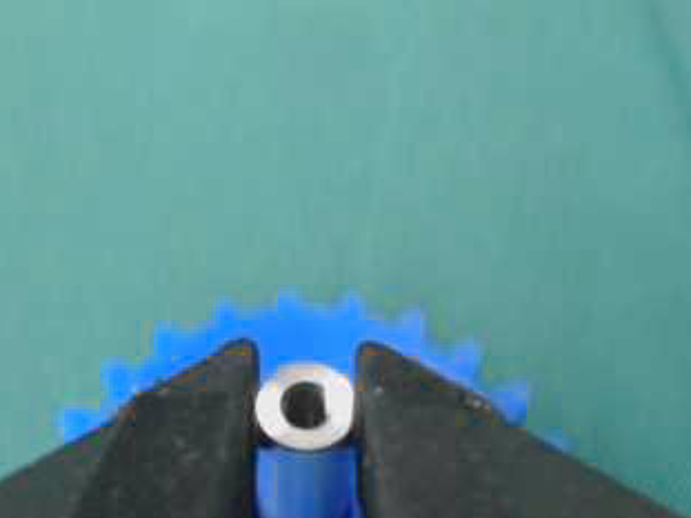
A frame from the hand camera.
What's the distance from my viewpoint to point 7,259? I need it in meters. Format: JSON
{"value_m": 0.255}
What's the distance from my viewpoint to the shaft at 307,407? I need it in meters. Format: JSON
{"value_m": 0.148}
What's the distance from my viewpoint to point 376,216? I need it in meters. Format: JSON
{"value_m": 0.260}
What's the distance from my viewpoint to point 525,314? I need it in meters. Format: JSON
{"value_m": 0.249}
